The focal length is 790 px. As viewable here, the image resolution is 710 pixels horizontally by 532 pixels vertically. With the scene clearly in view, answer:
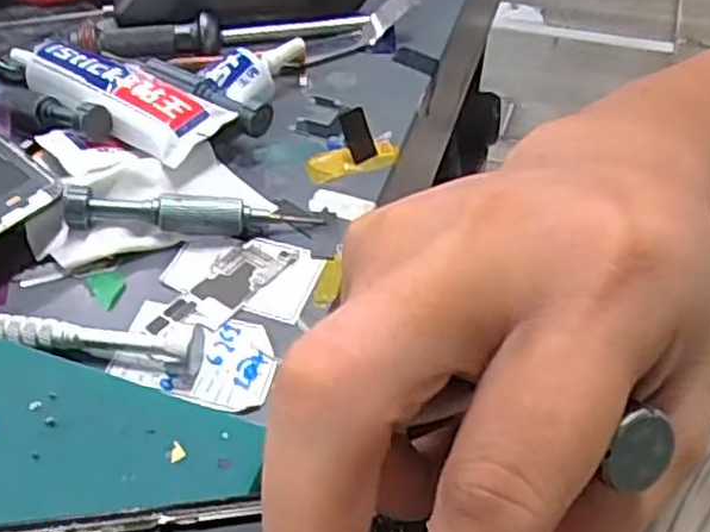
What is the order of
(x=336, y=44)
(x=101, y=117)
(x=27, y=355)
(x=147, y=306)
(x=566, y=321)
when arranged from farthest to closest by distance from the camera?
1. (x=336, y=44)
2. (x=101, y=117)
3. (x=147, y=306)
4. (x=27, y=355)
5. (x=566, y=321)

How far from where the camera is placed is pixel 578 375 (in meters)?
0.150

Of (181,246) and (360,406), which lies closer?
(360,406)

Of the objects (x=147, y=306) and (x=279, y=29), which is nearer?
(x=147, y=306)

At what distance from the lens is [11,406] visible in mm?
250

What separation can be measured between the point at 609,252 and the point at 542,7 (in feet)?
6.579

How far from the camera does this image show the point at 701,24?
6.464 feet

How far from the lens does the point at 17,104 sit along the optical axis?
0.375 m

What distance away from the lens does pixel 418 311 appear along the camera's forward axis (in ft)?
0.459

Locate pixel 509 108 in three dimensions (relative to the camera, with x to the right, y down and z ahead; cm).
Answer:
(32.4, -33.3, 169.6)

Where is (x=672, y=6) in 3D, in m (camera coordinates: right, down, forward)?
(0.815, -0.672, 2.104)

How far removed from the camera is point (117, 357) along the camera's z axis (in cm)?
28.3

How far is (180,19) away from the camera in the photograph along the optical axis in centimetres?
43.2

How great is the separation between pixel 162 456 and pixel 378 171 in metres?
0.178

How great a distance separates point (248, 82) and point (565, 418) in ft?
0.902

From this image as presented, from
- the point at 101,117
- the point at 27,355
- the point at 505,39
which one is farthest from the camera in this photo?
the point at 505,39

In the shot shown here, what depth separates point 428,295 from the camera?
0.142 metres

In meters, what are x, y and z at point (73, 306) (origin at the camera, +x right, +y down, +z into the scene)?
(-0.112, 0.016, 0.304)

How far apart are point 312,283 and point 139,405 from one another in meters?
0.089

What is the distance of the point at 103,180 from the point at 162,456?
0.465 feet

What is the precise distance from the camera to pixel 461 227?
0.159 m

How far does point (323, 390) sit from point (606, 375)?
55 millimetres

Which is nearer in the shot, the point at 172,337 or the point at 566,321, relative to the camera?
the point at 566,321
